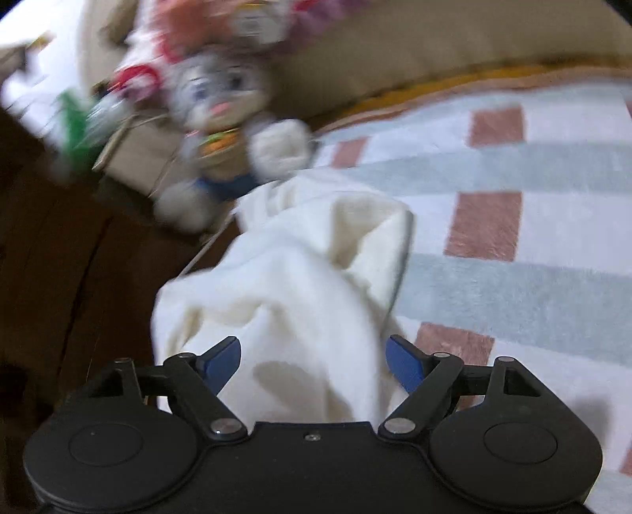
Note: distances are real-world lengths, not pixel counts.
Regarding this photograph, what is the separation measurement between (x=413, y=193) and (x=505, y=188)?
0.112 metres

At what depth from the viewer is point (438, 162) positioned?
30.9cm

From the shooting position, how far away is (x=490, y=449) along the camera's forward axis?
0.147 feet

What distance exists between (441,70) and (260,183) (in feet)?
1.215

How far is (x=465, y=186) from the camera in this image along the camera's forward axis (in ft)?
0.880

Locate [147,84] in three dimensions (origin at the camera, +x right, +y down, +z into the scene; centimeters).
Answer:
(-40.7, -47.4, 53.3)

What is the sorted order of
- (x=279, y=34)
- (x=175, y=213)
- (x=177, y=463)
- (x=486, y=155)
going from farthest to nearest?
(x=175, y=213) > (x=279, y=34) > (x=486, y=155) > (x=177, y=463)

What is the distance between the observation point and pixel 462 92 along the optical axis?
32.1 cm

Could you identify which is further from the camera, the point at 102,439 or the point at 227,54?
the point at 227,54

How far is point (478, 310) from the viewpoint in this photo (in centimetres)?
21.3

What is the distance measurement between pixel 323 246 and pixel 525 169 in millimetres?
220

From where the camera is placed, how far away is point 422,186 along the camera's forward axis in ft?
1.029

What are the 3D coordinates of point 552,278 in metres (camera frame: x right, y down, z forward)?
(0.186, 0.002, 0.172)

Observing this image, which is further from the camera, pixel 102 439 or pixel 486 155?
pixel 486 155

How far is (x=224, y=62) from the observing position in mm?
417

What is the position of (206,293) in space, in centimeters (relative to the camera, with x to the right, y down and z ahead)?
(-11.1, 1.8, 30.0)

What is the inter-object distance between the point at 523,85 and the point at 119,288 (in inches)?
27.19

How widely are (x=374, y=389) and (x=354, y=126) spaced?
0.465 m

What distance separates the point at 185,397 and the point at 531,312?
0.228 metres

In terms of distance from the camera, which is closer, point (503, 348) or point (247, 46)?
point (503, 348)

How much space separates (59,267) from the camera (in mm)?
363

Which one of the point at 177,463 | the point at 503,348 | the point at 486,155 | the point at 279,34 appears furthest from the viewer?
the point at 279,34

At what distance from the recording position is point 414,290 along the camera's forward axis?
268 millimetres
